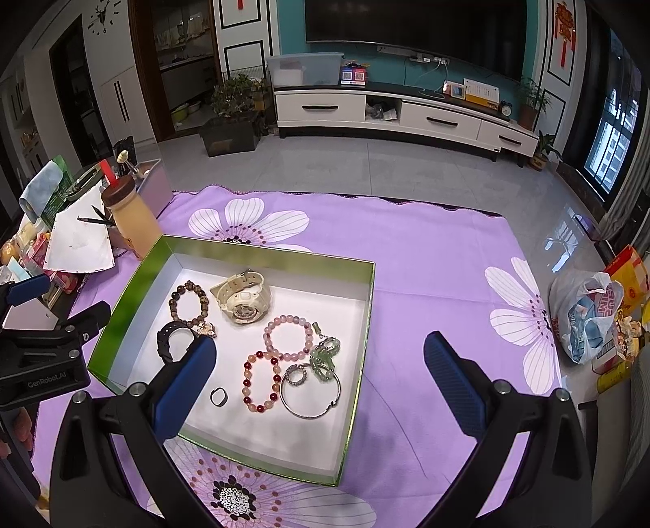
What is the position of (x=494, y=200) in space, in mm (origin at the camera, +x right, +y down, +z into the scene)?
(1036, -383, 1202)

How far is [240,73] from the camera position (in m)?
1.46

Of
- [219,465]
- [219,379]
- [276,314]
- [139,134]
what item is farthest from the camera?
[139,134]

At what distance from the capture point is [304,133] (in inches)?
63.85

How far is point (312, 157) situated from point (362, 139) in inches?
17.82

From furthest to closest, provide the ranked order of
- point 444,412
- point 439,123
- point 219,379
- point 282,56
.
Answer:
point 439,123
point 282,56
point 219,379
point 444,412

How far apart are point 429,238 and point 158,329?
41.8cm

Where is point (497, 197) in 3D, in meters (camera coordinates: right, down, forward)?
(1.087, -0.409, 1.220)

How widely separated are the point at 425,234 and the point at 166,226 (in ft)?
1.52

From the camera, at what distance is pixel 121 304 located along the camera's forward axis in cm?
22.2

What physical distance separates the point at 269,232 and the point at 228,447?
0.30 m

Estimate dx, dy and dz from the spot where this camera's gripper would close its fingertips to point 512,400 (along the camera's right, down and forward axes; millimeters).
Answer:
(60, 7, -77)

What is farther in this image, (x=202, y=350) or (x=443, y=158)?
(x=443, y=158)

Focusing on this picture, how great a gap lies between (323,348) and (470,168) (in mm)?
1714

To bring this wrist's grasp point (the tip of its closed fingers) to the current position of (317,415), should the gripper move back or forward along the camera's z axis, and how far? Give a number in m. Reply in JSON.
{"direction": "forward", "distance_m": 0.084}

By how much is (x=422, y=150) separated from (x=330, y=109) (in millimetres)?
699

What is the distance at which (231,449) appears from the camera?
0.624 ft

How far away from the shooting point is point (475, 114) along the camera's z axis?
1.25 meters

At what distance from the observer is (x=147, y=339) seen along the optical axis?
0.26 meters

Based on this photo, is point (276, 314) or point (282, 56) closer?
point (276, 314)

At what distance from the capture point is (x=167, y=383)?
67 mm

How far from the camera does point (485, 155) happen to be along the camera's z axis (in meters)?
1.51

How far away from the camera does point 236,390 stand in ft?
0.76

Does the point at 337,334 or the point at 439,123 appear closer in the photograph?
the point at 337,334

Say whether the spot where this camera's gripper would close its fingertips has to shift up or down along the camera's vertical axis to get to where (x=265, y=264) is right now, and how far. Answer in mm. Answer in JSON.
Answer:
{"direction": "up", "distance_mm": 36}

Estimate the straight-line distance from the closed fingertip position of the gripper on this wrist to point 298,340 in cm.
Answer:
15.1

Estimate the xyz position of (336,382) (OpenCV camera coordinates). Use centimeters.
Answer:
(1.5, 12.2, 23.6)
